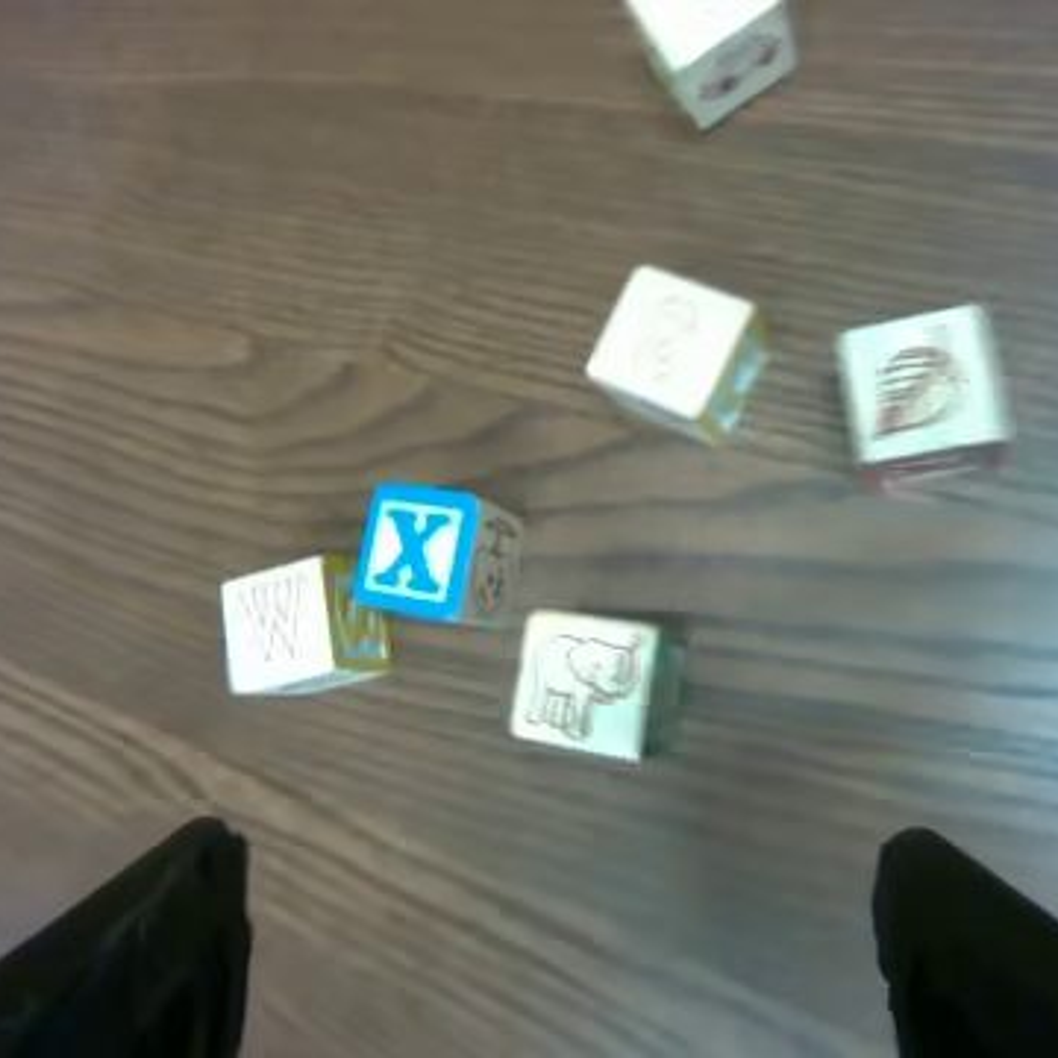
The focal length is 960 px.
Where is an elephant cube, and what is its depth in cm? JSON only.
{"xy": [603, 662], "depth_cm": 21.1}
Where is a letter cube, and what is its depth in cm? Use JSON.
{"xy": [683, 354], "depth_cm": 21.8}
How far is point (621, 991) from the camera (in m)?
0.226
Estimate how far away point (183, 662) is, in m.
0.283
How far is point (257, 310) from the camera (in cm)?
29.9
